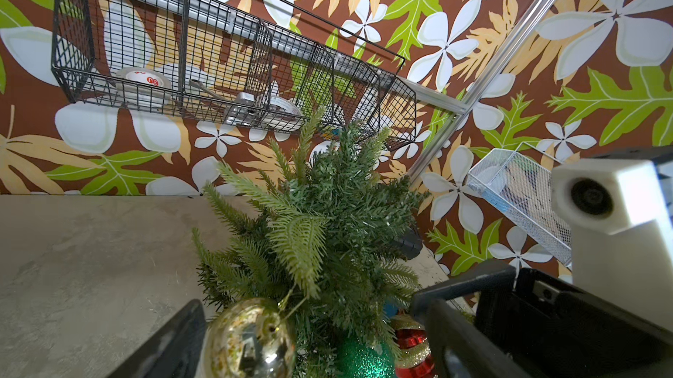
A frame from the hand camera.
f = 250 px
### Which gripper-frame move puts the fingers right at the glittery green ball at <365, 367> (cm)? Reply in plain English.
Looks like 4.1 cm to the right, 14.7 cm down and 5.7 cm forward.

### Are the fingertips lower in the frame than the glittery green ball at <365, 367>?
No.

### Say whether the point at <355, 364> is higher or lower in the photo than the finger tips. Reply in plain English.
The point at <355, 364> is lower in the photo.

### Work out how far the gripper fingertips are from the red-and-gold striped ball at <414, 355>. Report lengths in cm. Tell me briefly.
20.3 cm, roughly.

